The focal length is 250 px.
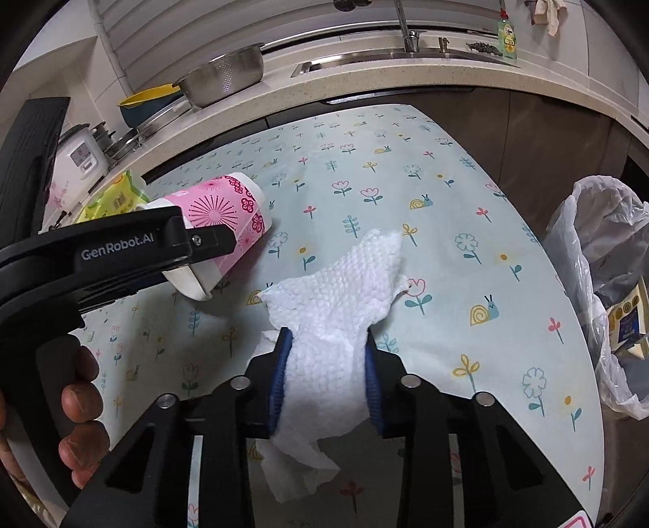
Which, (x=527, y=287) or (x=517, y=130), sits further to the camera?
(x=517, y=130)

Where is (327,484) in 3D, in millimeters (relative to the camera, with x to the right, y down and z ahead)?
(1, 98, 87)

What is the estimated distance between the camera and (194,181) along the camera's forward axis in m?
0.339

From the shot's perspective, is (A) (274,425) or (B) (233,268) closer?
(A) (274,425)

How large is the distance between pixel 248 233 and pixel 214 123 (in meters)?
0.349

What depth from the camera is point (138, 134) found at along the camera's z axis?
1.923ft

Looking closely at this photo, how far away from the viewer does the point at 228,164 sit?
0.332m

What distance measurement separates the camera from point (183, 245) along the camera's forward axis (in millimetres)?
86

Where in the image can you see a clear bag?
[600, 284]

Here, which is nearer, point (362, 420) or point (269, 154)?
point (362, 420)

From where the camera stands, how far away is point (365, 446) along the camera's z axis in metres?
0.095

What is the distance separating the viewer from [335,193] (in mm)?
210

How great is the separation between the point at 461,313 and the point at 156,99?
96.3cm

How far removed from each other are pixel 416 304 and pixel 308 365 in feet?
0.225

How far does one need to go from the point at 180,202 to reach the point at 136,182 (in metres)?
0.298

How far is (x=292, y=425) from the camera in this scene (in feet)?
0.293

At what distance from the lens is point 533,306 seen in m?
0.108

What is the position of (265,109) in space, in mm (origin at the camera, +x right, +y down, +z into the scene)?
(-104, -282, 360)

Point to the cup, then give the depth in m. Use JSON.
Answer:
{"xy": [231, 211], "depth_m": 0.155}

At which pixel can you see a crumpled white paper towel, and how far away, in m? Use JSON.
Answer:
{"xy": [336, 308], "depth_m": 0.123}
